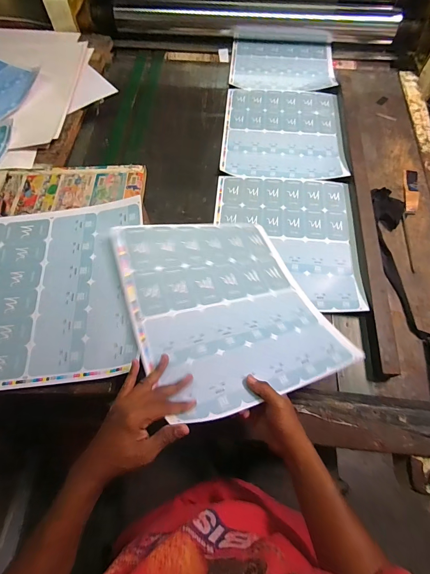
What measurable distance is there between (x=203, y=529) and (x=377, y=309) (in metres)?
0.52

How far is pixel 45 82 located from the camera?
0.87 metres

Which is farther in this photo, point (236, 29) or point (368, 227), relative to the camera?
point (236, 29)

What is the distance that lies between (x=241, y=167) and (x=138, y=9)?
2.501ft

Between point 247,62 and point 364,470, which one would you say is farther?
point 364,470

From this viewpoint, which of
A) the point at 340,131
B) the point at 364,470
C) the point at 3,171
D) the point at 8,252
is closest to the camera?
the point at 8,252

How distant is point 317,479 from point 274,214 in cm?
59.7

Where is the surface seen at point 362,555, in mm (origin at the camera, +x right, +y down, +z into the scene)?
(189, 342, 392)

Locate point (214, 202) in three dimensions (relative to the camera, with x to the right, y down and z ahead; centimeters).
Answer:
(-0.1, -23.0, 83.6)

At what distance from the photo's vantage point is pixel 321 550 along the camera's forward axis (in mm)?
417

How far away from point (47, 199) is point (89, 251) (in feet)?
0.66

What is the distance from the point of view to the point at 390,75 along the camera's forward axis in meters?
1.08

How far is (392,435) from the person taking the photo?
0.57m

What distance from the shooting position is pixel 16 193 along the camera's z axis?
0.71m

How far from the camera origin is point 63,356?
0.52 meters

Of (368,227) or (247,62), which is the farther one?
(247,62)

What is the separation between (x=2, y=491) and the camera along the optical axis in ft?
3.61

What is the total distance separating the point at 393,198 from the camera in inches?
31.87

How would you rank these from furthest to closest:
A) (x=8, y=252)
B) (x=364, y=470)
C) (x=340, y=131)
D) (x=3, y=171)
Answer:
(x=364, y=470) > (x=340, y=131) > (x=3, y=171) > (x=8, y=252)

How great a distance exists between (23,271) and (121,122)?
24.61 inches

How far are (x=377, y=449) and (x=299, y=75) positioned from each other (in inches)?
44.88

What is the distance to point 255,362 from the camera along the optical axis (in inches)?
20.54

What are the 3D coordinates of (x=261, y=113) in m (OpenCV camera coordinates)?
(0.150, -0.557, 0.984)
